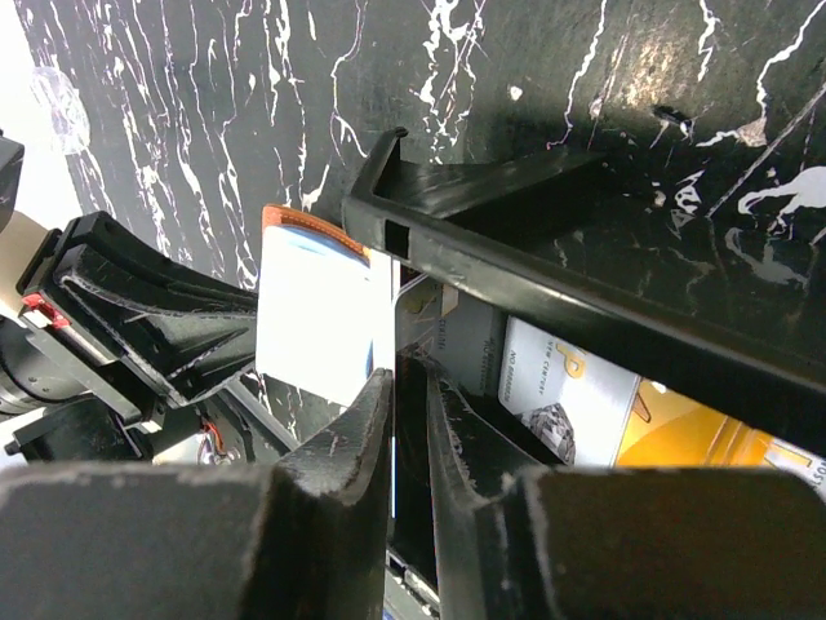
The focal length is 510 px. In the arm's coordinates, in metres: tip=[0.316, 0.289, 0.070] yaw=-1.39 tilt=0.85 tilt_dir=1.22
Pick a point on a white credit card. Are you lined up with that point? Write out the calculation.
White credit card: at (569, 394)
Where the gripper would land, going straight down: (462, 352)
Offset right in the image ≈ 0.031 m
Offset up in the image ≈ -0.011 m
Image right, in the arm's axes = (cos(yaw), sin(yaw)) = (cos(-1.39), sin(-1.39)) = (0.180, -0.984)
Image up, in the arm's axes = (-sin(yaw), cos(yaw)) = (0.984, 0.180)
Move = offset right × image right + offset up × image up = 0.031 × (0.180, -0.984) + (-0.011) × (0.984, 0.180) = (-0.005, -0.032) m
Target = tip + move = (0.316, 0.289) + (-0.005, -0.032) = (0.311, 0.257) m
Length of the move = √((-0.005)² + (-0.032)²) = 0.032 m
Lined up (within 0.02 m)? 0.032 ≥ 0.02, so no
